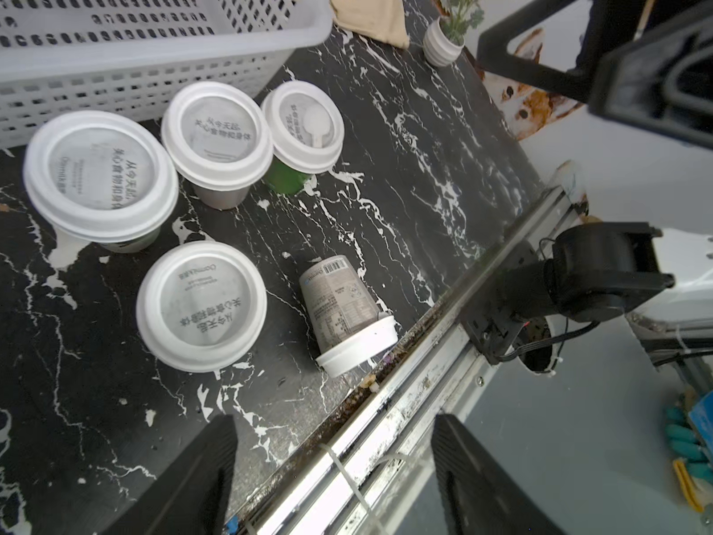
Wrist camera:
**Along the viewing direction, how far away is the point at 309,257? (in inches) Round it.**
11

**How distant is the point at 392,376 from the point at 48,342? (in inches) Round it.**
11

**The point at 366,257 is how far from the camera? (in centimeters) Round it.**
33

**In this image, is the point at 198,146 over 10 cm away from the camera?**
yes

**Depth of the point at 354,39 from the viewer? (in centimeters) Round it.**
41

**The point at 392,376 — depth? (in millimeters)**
306

